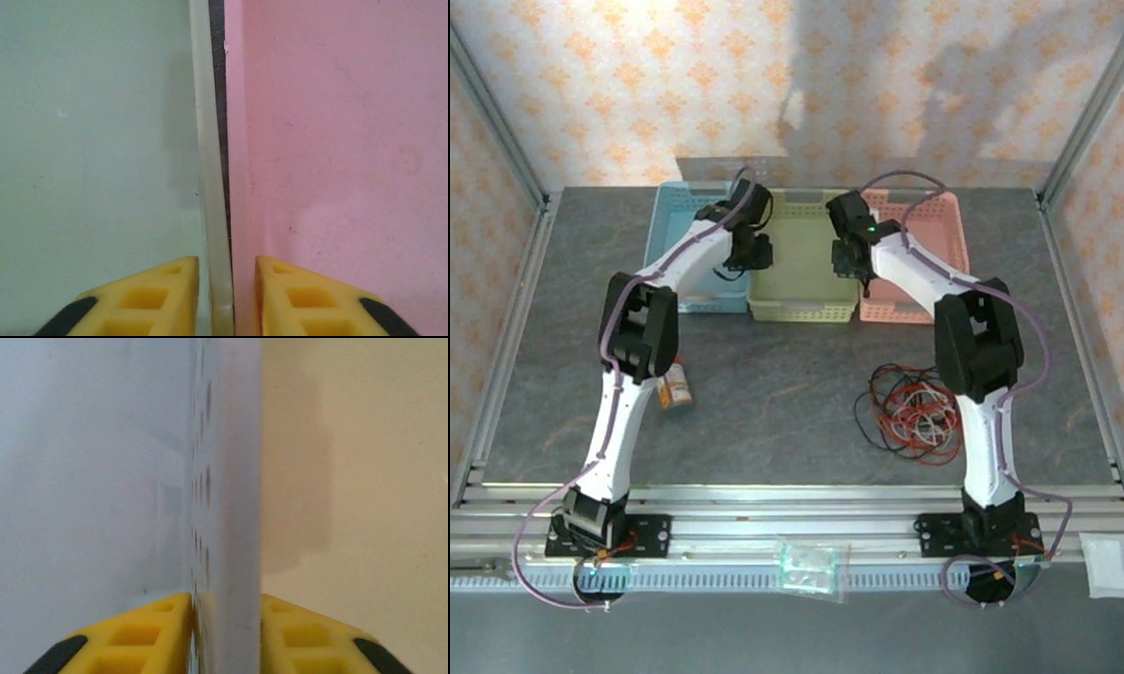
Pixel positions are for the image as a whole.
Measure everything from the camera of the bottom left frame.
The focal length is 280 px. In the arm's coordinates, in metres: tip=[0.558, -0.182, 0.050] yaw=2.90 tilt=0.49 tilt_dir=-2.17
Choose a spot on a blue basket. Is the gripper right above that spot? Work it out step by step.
Blue basket: at (227, 478)
Going straight down, the gripper lands at: (224, 608)
Error right in the picture ~ -0.005 m
Error up in the picture ~ 0.039 m
Picture right, in the arm's axes = (cos(yaw), sin(yaw)) = (cos(2.90), sin(2.90)) = (-0.971, 0.239)
Picture up, in the arm's axes = (-sin(yaw), cos(yaw)) = (-0.239, -0.971)
Move = error right * picture right + error up * picture up = -0.005 * (-0.971, 0.239) + 0.039 * (-0.239, -0.971) = (-0.004, -0.039) m
New position = tip + move = (0.558, -0.182) + (-0.004, -0.039) = (0.554, -0.221) m
Length of the move = sqrt((-0.004)**2 + (-0.039)**2) = 0.039 m
Lined up (within 0.02 m)? 0.039 >= 0.02, so no
